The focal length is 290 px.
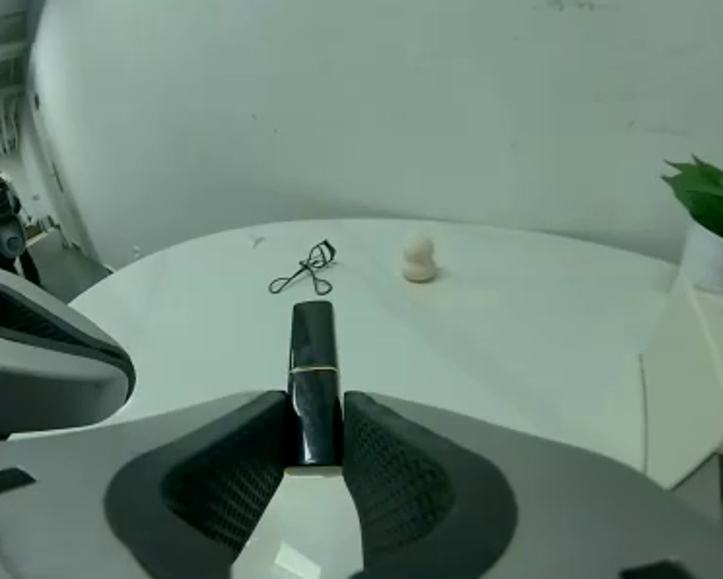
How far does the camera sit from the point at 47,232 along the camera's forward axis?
276.2 cm

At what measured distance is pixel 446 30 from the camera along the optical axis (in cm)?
32.3

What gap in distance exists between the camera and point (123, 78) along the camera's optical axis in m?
0.68

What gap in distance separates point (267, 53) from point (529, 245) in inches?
22.83

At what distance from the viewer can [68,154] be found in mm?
1349

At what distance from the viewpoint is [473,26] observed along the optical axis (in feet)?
1.00

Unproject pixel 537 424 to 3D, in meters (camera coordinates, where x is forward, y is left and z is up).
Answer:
(0.198, -0.129, -0.099)

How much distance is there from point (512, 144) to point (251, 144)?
53.1 cm

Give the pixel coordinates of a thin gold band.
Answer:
(313, 368)

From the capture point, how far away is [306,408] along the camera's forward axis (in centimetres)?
11.3

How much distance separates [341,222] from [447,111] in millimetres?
262

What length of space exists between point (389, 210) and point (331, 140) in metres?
0.17

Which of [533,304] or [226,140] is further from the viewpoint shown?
[226,140]

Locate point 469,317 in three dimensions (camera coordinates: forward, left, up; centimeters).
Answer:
(29.9, -11.0, -3.0)

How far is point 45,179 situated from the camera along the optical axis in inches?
88.20

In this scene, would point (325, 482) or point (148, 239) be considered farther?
point (148, 239)

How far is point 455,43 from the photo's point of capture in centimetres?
33.0

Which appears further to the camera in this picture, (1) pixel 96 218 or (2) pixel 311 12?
(1) pixel 96 218
